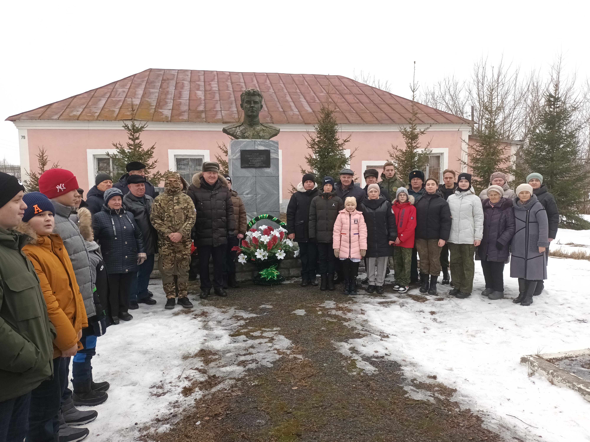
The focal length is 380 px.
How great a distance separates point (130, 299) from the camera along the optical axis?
206 inches

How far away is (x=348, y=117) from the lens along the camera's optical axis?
14.1m

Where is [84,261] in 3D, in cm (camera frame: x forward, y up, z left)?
(275, -29, 151)

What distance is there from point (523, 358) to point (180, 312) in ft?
12.7

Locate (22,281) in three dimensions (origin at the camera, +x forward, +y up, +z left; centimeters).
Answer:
(170, -27, 121)

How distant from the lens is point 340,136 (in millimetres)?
13836

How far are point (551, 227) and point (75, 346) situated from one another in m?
6.03

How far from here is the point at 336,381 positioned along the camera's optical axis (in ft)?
10.5

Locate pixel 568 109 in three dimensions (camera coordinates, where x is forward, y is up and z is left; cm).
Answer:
(1315, 382, -940)

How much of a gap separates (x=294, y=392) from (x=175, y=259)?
8.88ft

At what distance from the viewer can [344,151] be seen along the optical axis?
1377 cm

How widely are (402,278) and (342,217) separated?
1418 millimetres

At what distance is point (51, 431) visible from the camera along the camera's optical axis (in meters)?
2.17

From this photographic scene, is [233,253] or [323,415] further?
[233,253]

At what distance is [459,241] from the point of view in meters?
5.55

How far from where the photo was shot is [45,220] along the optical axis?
2.16 meters

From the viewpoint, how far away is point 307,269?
6297 millimetres

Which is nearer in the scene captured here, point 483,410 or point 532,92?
point 483,410

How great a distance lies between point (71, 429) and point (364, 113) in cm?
1375

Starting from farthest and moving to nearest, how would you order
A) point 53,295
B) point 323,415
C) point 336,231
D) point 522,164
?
point 522,164 → point 336,231 → point 323,415 → point 53,295

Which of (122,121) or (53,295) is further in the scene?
(122,121)

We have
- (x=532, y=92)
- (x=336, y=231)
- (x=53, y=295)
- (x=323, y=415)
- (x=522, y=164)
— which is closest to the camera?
(x=53, y=295)

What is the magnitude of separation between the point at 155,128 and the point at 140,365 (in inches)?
417
